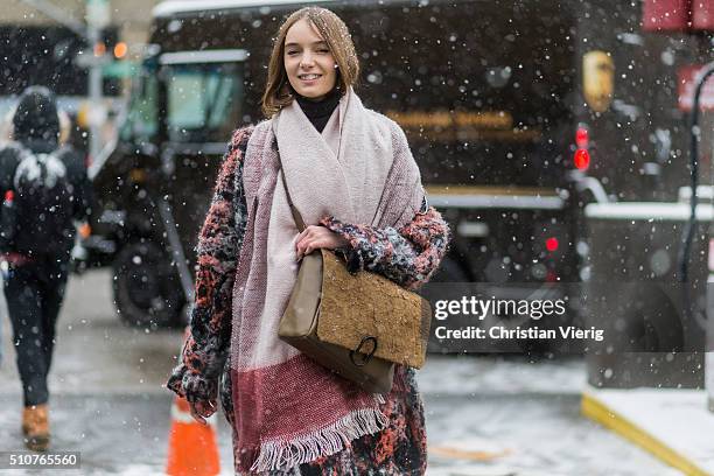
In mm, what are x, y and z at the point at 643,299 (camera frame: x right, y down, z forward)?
(1410, 301, 9907)

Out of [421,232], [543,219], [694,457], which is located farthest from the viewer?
[543,219]

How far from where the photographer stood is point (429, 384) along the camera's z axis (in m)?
12.2

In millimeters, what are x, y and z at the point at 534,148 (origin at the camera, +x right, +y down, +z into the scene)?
(942, -473, 10656)

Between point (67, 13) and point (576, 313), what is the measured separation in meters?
2.83

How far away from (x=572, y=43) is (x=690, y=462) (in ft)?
7.05

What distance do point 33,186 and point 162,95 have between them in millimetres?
3411

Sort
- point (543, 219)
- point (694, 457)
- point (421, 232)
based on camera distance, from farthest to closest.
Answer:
point (543, 219) > point (694, 457) > point (421, 232)

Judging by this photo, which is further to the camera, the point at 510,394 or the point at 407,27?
the point at 510,394

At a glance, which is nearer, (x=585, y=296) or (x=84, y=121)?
(x=585, y=296)

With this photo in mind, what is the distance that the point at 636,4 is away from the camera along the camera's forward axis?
945cm

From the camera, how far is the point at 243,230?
5.16 meters

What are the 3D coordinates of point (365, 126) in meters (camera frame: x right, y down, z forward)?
(0.02, -0.29, 5.15)

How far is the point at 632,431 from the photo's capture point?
10175 mm

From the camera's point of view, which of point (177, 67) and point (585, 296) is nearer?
point (585, 296)

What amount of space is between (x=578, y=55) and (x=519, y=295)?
1.25 metres

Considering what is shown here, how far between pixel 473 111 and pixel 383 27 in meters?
0.88

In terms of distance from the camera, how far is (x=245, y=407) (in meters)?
5.06

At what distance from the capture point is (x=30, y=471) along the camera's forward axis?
9.23 m

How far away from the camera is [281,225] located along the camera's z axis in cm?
497

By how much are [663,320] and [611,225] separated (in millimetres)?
779

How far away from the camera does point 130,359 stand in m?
13.2

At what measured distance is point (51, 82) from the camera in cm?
988
